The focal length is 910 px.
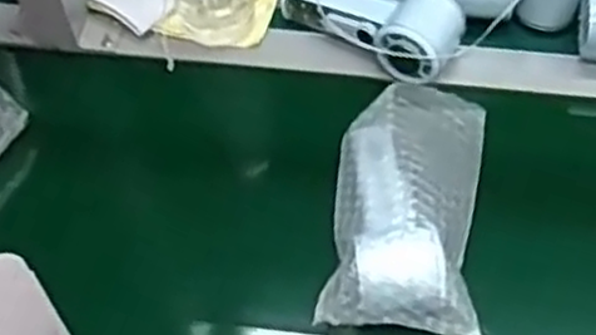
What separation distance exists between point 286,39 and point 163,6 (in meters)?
0.107

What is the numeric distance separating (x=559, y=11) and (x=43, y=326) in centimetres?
51.1

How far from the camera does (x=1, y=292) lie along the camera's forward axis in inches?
15.64

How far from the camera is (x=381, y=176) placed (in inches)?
25.59

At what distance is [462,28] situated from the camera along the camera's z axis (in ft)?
2.414

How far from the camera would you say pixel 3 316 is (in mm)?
406

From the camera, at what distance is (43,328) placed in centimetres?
41.2

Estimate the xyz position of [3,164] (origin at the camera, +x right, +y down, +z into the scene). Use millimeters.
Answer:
(-232, -2, 739)

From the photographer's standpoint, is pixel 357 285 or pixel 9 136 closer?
pixel 357 285

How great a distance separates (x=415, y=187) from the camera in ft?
2.065

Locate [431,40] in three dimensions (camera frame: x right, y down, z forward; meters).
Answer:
(0.106, -0.100, 0.717)

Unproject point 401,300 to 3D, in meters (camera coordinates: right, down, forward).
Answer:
(0.067, 0.086, 0.583)

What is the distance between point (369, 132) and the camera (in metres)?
0.684

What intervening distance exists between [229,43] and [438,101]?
7.64 inches

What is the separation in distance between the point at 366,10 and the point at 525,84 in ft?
0.471

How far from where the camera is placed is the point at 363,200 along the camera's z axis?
0.639 meters

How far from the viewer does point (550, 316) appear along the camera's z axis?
1361 millimetres

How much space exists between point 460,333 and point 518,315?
0.809 metres

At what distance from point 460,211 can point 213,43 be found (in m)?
0.278
